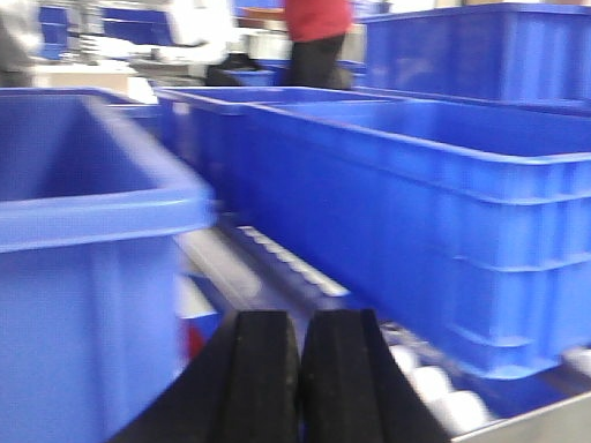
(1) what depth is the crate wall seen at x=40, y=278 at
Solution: 0.244 m.
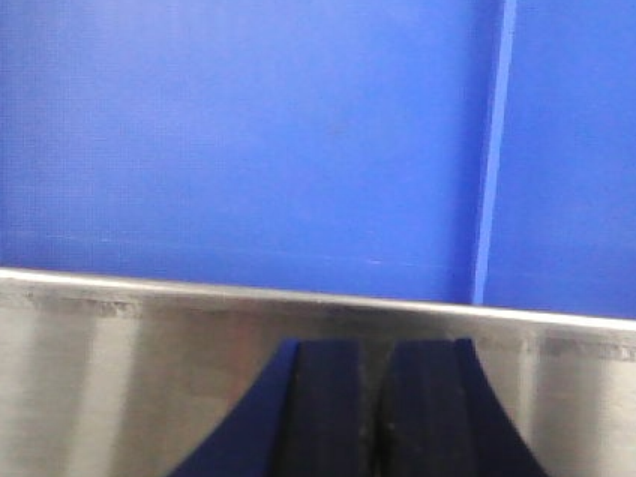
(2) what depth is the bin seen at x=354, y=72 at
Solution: 0.204 m.
